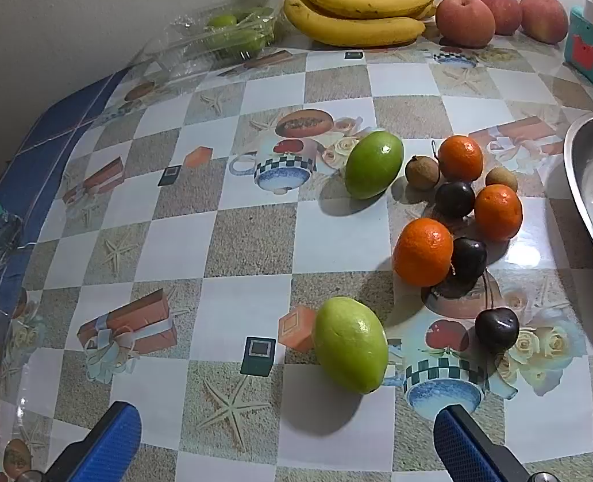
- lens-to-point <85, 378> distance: 22.7cm
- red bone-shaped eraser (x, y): No red bone-shaped eraser visible
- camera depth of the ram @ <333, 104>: Not in the image
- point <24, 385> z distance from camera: 23.7cm
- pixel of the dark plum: <468, 257>
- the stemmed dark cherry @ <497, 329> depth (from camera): 16.8cm
